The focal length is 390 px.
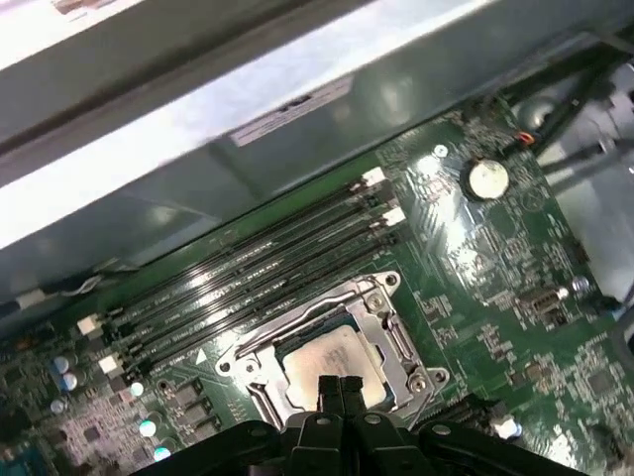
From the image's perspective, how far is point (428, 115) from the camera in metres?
0.19

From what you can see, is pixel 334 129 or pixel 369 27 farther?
pixel 334 129

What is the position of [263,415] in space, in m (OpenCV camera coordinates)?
(-0.025, 0.085, 0.194)

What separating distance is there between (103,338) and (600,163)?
0.28 meters

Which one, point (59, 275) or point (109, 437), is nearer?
point (59, 275)

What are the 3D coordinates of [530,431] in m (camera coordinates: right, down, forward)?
(0.113, 0.099, 0.203)

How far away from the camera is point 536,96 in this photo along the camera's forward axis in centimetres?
21.7

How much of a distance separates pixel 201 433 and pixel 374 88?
175mm

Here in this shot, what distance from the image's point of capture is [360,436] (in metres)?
0.11

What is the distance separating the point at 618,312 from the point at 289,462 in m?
0.18

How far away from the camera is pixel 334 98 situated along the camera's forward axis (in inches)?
3.74

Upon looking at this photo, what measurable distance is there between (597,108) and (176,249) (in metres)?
0.24

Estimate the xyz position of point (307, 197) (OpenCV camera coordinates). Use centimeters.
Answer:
(-0.3, -2.2, 19.5)

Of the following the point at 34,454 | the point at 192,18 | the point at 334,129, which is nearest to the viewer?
the point at 192,18

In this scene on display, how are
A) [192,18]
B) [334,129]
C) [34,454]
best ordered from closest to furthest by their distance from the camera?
1. [192,18]
2. [334,129]
3. [34,454]

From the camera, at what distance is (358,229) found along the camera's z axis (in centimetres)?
19.4

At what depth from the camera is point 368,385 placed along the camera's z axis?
7.52 inches

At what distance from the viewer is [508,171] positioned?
201 mm

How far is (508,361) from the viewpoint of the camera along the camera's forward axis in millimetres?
202

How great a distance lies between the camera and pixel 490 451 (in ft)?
0.32

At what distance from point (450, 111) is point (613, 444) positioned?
19.3cm

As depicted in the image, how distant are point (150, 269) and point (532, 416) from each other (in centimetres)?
21.0
